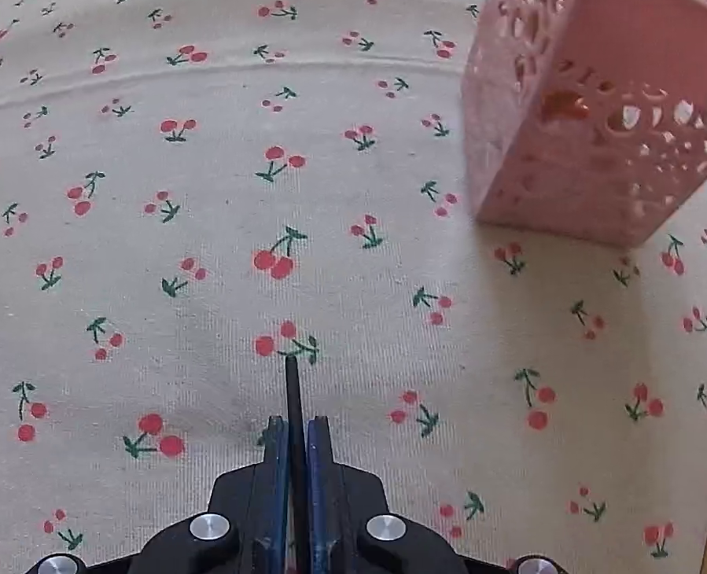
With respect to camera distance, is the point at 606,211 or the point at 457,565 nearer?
the point at 457,565

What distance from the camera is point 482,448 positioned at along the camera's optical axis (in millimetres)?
126

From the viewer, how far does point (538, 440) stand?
0.128 meters

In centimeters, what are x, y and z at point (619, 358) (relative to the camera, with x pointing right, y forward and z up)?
(8.8, 14.1, -2.2)

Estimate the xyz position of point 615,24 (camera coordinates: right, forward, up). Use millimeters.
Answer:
(56, 80, 55)

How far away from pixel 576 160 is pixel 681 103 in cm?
3.6

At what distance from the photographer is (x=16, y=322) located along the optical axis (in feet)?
0.418

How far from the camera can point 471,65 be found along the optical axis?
0.548 feet

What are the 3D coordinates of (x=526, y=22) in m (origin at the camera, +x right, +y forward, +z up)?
(0.046, 0.106, 0.068)

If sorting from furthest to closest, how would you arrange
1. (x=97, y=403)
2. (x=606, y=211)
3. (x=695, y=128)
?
1. (x=606, y=211)
2. (x=97, y=403)
3. (x=695, y=128)

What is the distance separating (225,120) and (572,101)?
119mm

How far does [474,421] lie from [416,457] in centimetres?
1.9

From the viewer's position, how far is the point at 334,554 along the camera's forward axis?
7.3 cm

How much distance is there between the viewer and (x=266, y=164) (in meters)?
0.159

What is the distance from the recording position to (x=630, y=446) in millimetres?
129

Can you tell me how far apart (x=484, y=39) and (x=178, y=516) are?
0.176 m

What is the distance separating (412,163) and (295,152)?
41 millimetres

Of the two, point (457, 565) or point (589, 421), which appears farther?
point (589, 421)

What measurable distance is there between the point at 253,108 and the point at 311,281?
0.246ft

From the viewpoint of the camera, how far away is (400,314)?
0.462ft

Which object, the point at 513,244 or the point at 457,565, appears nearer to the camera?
the point at 457,565

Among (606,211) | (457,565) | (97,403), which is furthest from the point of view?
(606,211)

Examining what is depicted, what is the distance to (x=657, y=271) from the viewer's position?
0.518 ft
